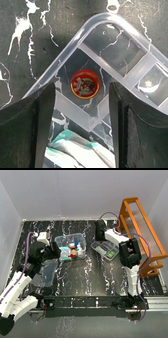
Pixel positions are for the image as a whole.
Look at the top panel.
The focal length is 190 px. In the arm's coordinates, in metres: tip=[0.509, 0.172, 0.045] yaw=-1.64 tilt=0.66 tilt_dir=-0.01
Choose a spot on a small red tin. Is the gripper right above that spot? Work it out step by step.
Small red tin: pixel (85, 84)
Going straight down, the gripper lands at: (82, 79)
Gap right in the image ~ 0.002 m
Gap up in the image ~ -0.004 m
Image right, in the arm's axes = (cos(yaw), sin(yaw)) = (cos(-1.64), sin(-1.64)) = (-0.069, -0.998)
Image up, in the arm's axes = (-sin(yaw), cos(yaw)) = (0.998, -0.069)
Move = gap right * image right + gap up * image up = 0.002 * (-0.069, -0.998) + (-0.004) * (0.998, -0.069) = (-0.004, -0.002) m
Target = tip + move = (0.509, 0.172) + (-0.004, -0.002) = (0.505, 0.170) m
Distance to move = sqrt((-0.004)**2 + (-0.002)**2) = 0.004 m
Lined up (within 0.02 m)? 0.004 < 0.02, so yes
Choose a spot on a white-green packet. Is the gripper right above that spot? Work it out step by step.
White-green packet: pixel (77, 159)
Going straight down, the gripper lands at: (82, 79)
Gap right in the image ~ -0.006 m
Gap up in the image ~ -0.088 m
Image right, in the arm's axes = (cos(yaw), sin(yaw)) = (cos(-1.64), sin(-1.64)) = (-0.069, -0.998)
Image up, in the arm's axes = (-sin(yaw), cos(yaw)) = (0.998, -0.069)
Move = gap right * image right + gap up * image up = -0.006 * (-0.069, -0.998) + (-0.088) * (0.998, -0.069) = (-0.087, 0.012) m
Target = tip + move = (0.509, 0.172) + (-0.087, 0.012) = (0.422, 0.184) m
Distance to move = sqrt((-0.087)**2 + 0.012**2) = 0.088 m
Lined up (within 0.02 m)? 0.088 >= 0.02, so no
